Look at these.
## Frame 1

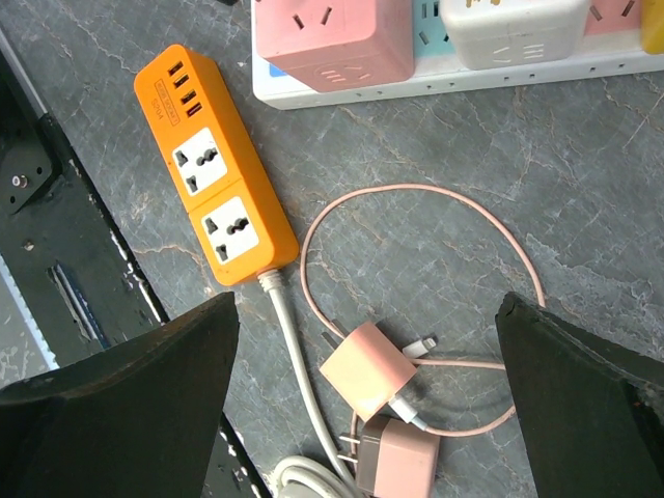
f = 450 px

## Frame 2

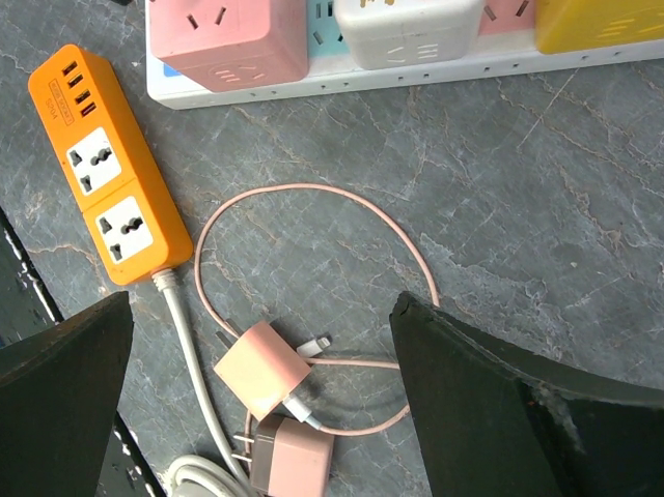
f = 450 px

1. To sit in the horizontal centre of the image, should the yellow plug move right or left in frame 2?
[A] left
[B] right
[B] right
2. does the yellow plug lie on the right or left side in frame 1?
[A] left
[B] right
[A] left
